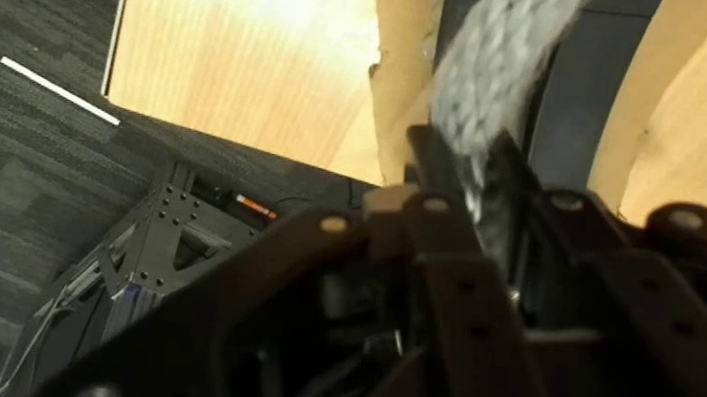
What's the depth of the point at column 601, row 11 in this frame? Round it. approx. 21cm
From where this photo was taken, how far away is the point at column 415, row 369? Round it. approx. 9cm
Using depth, how far is the point at column 309, row 274 from the point at column 57, row 298? Round it. approx. 236cm
Distance from camera: which is greater, the point at column 57, row 298 or the point at column 160, row 171? the point at column 57, row 298
What's the range from the camera to the point at column 457, row 257? Round it. approx. 10cm
Check whether the distance from the camera to the point at column 550, row 101 is below 20cm. nope
Tell me how far into the scene the point at column 309, row 274 sits, measured from the camera. Round it. approx. 11cm
